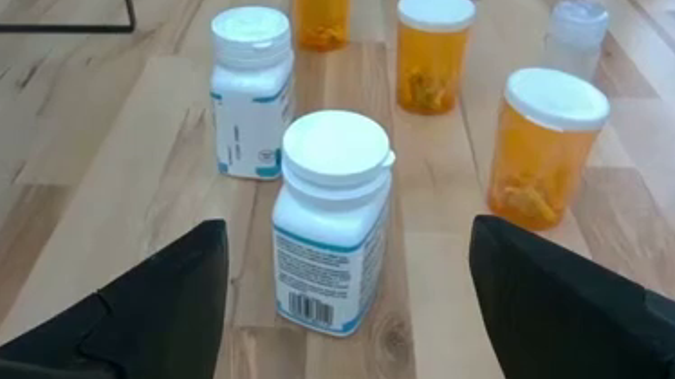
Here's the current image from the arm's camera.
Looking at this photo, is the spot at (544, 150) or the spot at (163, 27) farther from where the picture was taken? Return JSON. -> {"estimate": "spot at (163, 27)"}
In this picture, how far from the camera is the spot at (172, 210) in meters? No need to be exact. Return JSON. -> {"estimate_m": 0.30}
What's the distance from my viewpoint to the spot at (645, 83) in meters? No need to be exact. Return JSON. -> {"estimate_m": 0.41}
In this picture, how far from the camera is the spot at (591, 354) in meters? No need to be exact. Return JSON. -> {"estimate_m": 0.07}
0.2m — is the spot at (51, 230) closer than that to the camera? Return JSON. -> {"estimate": false}
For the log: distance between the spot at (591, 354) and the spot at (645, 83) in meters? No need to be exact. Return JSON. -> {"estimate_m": 0.39}
